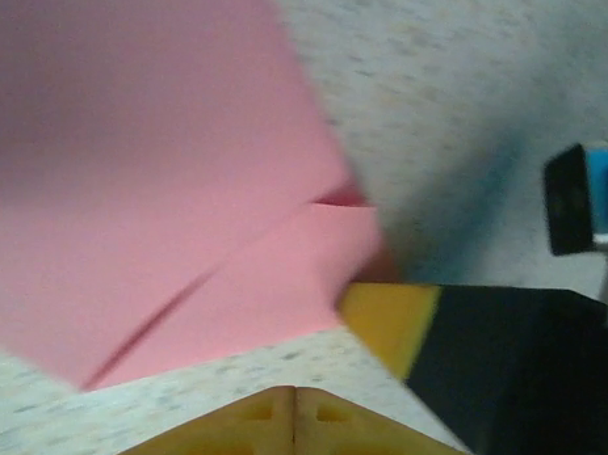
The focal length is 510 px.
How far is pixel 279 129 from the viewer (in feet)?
0.48

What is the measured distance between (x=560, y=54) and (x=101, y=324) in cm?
21.3

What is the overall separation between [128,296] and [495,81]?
159 mm

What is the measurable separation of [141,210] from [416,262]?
130 millimetres

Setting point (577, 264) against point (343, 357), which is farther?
point (577, 264)

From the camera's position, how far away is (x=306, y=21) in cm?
13.8

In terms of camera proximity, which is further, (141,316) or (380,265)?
(380,265)

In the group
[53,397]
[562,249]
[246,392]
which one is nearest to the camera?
[53,397]

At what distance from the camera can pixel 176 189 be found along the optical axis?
134mm

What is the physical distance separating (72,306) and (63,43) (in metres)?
0.06

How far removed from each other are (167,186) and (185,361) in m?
0.06

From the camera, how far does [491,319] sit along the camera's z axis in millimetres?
168

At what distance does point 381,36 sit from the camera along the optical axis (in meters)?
0.16

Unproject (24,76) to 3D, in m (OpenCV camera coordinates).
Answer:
(-0.057, -0.031, 0.101)

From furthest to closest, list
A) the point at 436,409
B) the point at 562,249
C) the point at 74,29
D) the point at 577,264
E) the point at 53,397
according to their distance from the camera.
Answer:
the point at 577,264
the point at 562,249
the point at 436,409
the point at 53,397
the point at 74,29

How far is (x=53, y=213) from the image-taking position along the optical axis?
116 millimetres

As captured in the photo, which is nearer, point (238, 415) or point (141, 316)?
point (238, 415)

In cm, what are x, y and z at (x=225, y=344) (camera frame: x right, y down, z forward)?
(-2.6, 3.9, 17.0)

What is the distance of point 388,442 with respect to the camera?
71 millimetres

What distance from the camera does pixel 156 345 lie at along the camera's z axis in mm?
152

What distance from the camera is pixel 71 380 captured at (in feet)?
0.45

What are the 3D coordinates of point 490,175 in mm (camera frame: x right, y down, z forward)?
(83, -23, 230)
